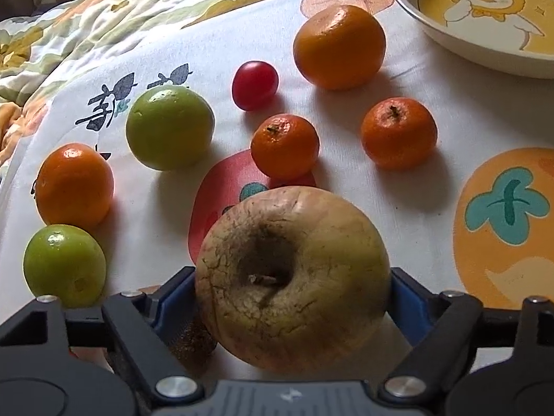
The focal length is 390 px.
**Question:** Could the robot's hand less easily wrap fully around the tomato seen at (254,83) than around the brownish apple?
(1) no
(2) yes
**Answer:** 1

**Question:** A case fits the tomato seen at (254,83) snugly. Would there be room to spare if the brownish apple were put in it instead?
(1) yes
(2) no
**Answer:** 2

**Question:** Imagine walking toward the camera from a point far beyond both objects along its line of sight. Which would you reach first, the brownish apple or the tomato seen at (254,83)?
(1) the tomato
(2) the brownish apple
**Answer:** 1

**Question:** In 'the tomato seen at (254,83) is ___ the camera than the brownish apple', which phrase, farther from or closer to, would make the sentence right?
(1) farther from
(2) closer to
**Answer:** 1

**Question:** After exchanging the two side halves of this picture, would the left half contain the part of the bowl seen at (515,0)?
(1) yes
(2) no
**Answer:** 1

